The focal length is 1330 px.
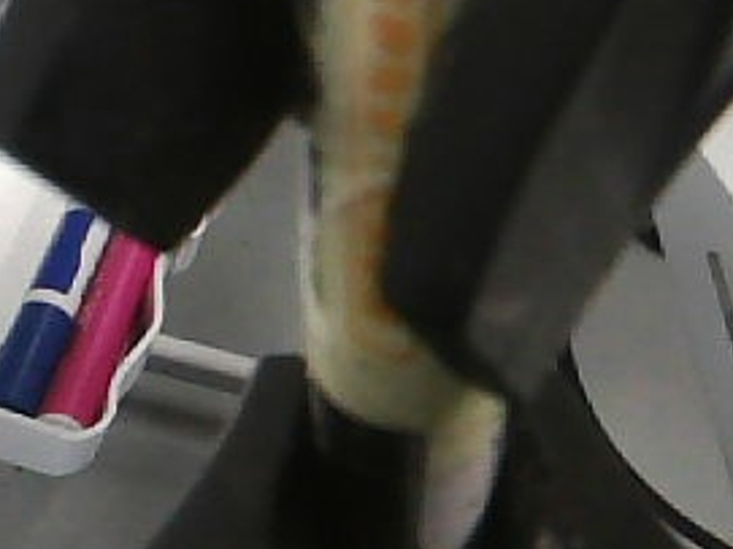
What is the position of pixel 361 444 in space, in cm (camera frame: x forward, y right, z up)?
(9.0, 0.0, -1.1)

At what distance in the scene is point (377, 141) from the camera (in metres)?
0.07

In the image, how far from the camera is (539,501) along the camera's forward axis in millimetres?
91

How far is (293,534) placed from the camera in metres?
0.09

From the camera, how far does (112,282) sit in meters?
0.39

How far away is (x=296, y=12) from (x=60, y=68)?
1.3 cm

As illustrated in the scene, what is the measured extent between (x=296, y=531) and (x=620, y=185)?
1.23 inches

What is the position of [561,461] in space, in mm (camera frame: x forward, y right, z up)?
(96, 14, -13)

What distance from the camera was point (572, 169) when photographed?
67 mm

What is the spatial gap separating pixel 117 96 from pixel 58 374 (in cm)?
31.4

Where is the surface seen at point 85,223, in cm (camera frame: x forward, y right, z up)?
(39.9, -8.3, 1.5)

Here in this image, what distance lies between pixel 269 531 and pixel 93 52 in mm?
33

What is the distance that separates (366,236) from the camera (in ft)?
0.25

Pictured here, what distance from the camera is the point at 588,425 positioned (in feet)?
0.33

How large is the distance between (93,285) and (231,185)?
0.32m

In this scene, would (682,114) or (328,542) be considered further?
(328,542)

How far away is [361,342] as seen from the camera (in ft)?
0.27

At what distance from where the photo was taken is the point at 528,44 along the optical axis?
0.06m
